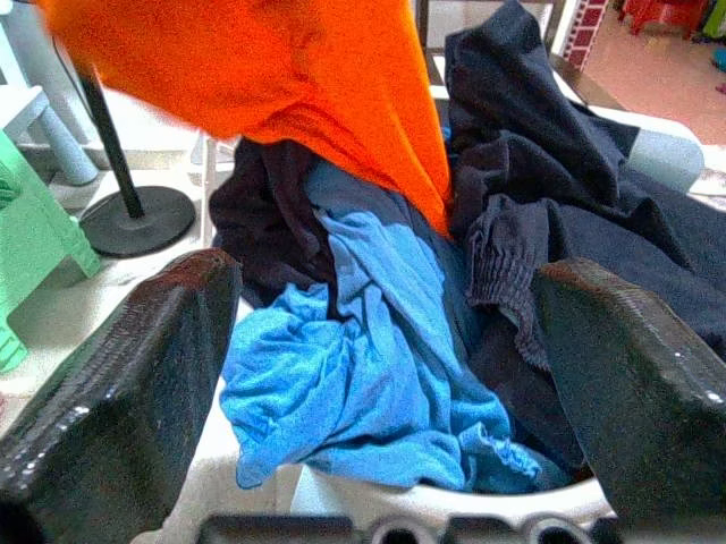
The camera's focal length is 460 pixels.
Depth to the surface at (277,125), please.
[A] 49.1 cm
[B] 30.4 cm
[B] 30.4 cm
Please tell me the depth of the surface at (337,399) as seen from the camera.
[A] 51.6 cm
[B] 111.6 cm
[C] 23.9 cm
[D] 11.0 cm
[C] 23.9 cm
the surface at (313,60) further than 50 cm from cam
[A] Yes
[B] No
[B] No
